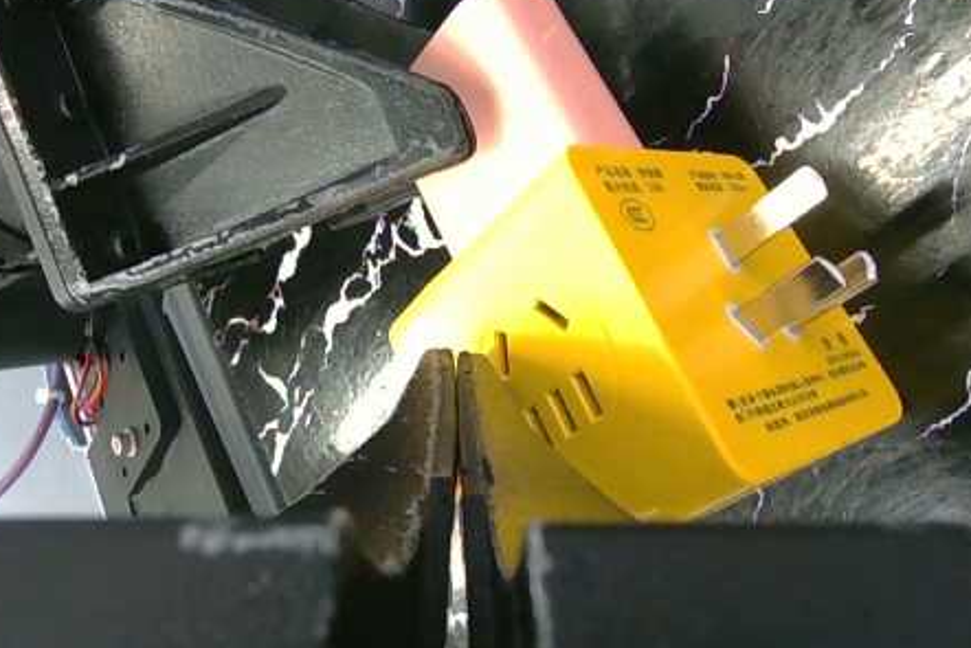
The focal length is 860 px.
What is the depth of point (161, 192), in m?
0.172
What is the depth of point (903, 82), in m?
0.155
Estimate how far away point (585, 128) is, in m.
0.158
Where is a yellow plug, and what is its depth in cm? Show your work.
Location: (657, 319)
Endpoints: (532, 186), (809, 463)
Apparent size = √((809 - 532)² + (463 - 186)²) = 392 px
Actual size ≈ 5.7 cm
Distance = focal length · actual size / apparent size = 860 · 5.7 / 392 = 12.5 cm
